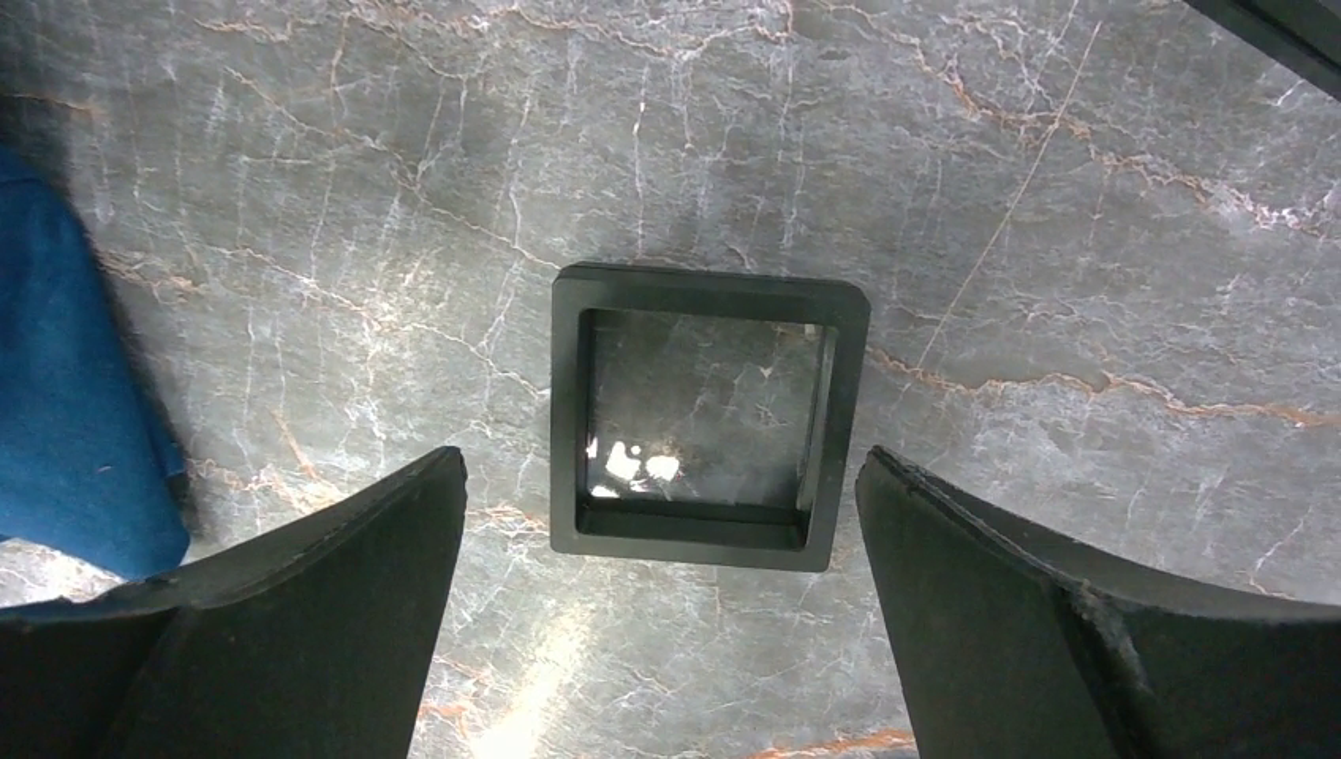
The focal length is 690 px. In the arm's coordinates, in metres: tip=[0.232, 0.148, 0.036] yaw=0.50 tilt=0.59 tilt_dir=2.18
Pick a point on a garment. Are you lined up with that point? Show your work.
Garment: at (90, 459)
Going straight down, the gripper lands at: (669, 412)
Gap right in the picture ≈ -0.147 m
Gap up in the picture ≈ -0.011 m
Picture right, in the arm's axes = (cos(yaw), sin(yaw)) = (cos(0.50), sin(0.50)) = (0.878, 0.479)
Picture up, in the arm's axes = (-sin(yaw), cos(yaw)) = (-0.479, 0.878)
Move = gap right × picture right + gap up × picture up = -0.147 × (0.878, 0.479) + (-0.011) × (-0.479, 0.878) = (-0.124, -0.080) m
Goal = tip + move = (0.232, 0.148) + (-0.124, -0.080) = (0.108, 0.068) m
Distance to move = √((-0.124)² + (-0.080)²) = 0.148 m
Lined up (within 0.02 m)? 0.148 ≥ 0.02, so no
